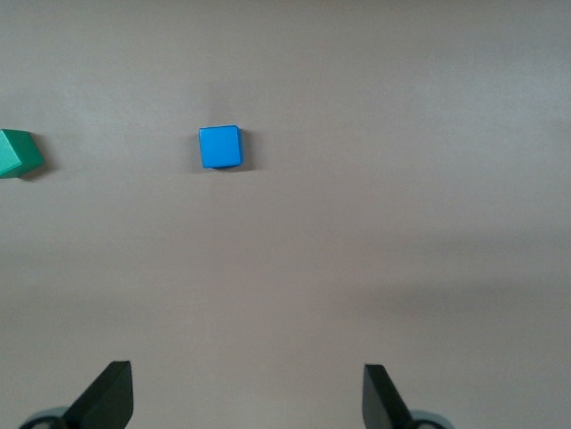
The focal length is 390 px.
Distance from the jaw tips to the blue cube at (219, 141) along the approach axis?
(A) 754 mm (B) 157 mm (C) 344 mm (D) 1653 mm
C
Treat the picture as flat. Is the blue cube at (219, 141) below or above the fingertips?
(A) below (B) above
B
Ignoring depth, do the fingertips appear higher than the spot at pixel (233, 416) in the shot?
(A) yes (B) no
A
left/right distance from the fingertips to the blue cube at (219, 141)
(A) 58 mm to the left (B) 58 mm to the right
A
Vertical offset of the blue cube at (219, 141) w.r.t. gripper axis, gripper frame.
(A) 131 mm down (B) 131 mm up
B
